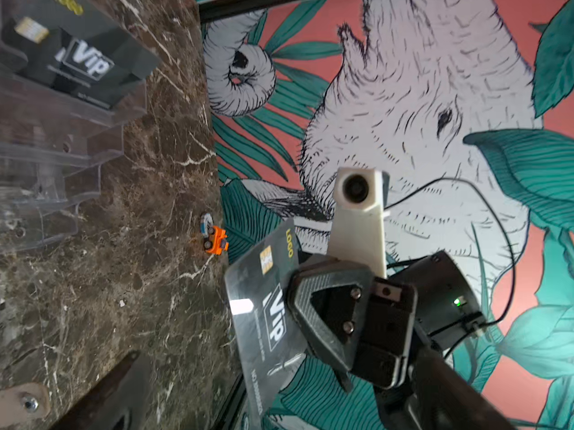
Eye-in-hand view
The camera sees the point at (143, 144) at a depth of 15 inches.
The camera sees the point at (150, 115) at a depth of 15 inches.
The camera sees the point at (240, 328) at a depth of 5 inches.
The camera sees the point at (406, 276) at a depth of 12 inches.
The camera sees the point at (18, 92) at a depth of 6 inches.
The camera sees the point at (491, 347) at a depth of 25 inches.
